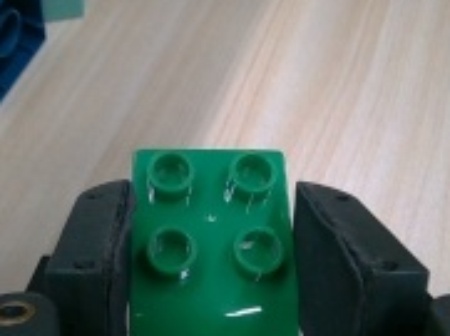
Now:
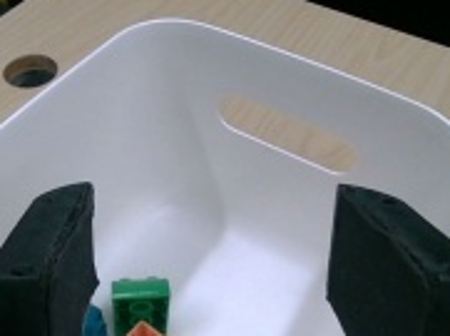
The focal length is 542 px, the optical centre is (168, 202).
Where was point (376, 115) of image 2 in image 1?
out of view
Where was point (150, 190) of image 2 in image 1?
out of view
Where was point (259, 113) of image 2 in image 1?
out of view
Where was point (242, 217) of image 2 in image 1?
out of view
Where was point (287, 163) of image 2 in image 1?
out of view
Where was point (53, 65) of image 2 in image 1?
out of view
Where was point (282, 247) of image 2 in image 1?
out of view
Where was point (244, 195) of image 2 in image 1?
out of view
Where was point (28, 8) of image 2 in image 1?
out of view
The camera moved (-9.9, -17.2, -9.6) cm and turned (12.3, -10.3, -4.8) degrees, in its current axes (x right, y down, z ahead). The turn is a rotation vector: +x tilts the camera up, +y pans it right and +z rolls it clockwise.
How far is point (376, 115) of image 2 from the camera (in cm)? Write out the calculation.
In image 1: out of view, so can't triangulate
Estimated depth ≈ 26.0 cm
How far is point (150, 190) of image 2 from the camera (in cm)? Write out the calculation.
In image 1: out of view, so can't triangulate
Estimated depth ≈ 36.6 cm
